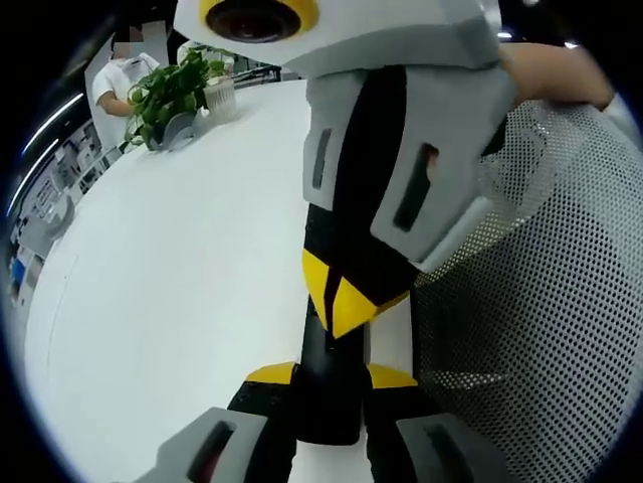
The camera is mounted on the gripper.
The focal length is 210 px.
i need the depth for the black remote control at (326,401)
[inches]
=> 3.6
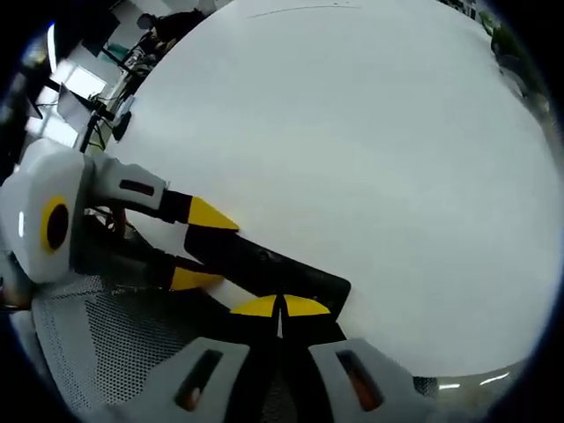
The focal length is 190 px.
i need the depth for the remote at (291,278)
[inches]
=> 5.3
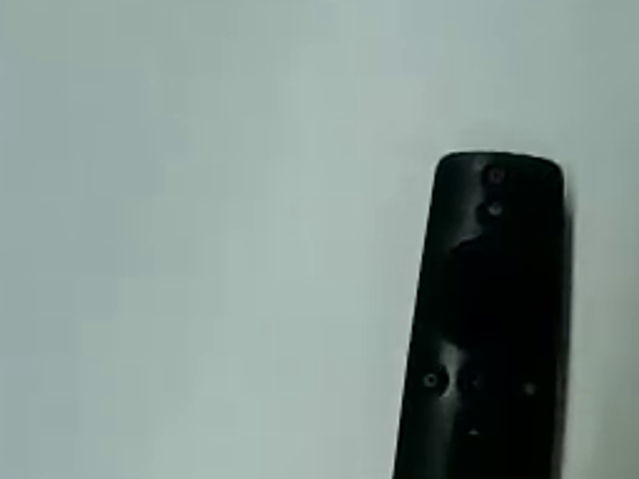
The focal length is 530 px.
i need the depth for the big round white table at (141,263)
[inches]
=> 7.1
